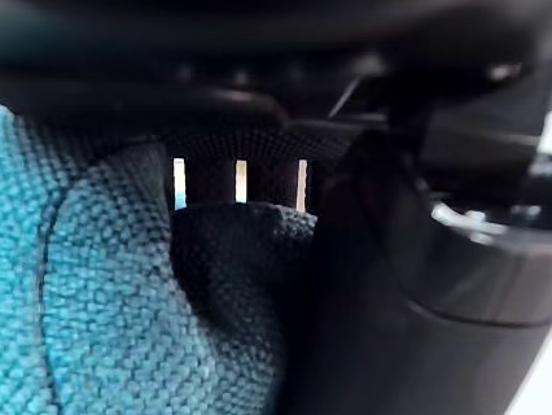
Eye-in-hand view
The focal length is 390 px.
The surface at (201, 262) has a depth from the camera of 0.060 m.
Judging by eye, the surface at (487, 311) is 0.049 m from the camera.
As the crow flies, the surface at (363, 123) to the surface at (487, 311) is 0.032 m.
The z-distance from the camera to the surface at (439, 283) is 0.049 m.
The surface at (415, 256) lies at roughly 0.050 m from the camera.
